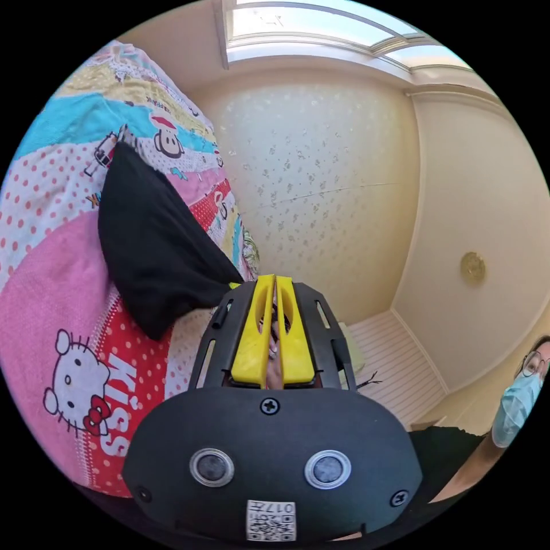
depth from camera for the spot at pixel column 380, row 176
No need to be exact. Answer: 1.29 m.
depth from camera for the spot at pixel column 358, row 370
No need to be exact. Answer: 2.17 m.
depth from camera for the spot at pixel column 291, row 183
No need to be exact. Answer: 1.28 m.
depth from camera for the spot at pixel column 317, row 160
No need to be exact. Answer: 1.18 m.
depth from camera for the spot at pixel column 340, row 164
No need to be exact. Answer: 1.21 m.
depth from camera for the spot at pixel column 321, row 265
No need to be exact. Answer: 1.90 m.
